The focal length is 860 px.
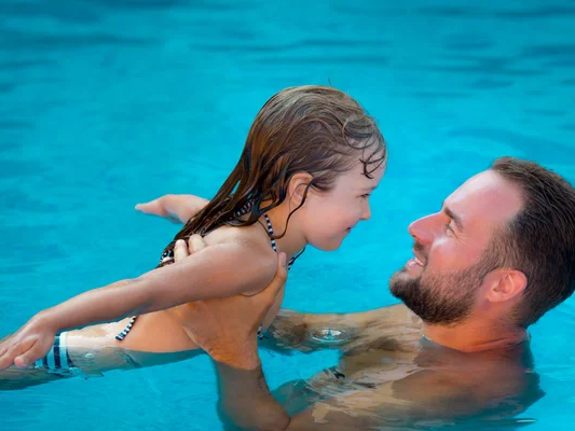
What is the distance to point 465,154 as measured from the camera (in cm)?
588

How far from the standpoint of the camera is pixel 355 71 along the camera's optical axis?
6.94 meters

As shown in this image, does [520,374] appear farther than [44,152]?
No

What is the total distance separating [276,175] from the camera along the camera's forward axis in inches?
130

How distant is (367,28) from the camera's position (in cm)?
769

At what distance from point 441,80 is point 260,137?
154 inches

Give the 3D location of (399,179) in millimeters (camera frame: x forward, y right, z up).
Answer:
(5724, 745, 240)

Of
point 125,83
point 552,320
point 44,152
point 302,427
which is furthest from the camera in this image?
point 125,83

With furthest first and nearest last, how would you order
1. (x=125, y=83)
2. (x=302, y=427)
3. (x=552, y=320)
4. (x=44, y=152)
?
1. (x=125, y=83)
2. (x=44, y=152)
3. (x=552, y=320)
4. (x=302, y=427)

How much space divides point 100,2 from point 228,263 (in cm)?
568

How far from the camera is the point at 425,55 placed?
726 centimetres

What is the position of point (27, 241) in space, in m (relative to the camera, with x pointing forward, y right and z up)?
(4.76, -1.44, -0.15)

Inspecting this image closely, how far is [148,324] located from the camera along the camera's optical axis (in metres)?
3.34

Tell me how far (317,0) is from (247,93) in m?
1.90

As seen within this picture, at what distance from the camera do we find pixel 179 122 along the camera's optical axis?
20.5 feet

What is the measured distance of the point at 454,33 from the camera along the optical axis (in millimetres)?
7608

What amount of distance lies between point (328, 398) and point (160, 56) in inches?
184

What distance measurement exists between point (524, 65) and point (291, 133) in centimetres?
438

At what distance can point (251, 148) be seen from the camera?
11.0ft

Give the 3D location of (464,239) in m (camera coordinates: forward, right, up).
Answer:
(3.18, 0.65, -0.09)

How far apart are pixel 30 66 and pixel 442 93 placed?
10.8 feet

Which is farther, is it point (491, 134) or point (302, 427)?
point (491, 134)

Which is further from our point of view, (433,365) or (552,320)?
(552,320)
